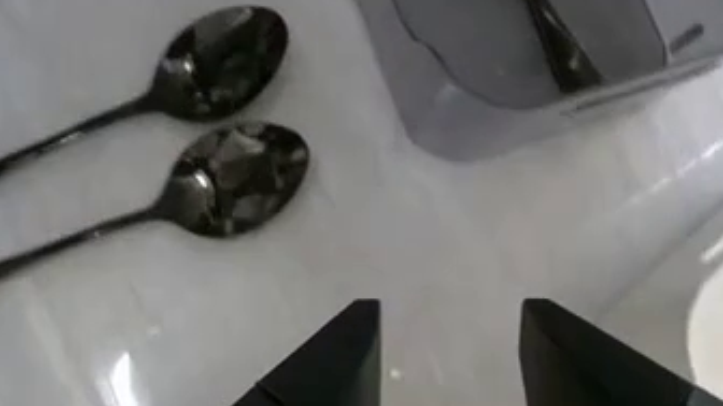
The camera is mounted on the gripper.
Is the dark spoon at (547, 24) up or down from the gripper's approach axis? Up.
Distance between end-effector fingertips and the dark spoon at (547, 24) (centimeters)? 21.4 cm.
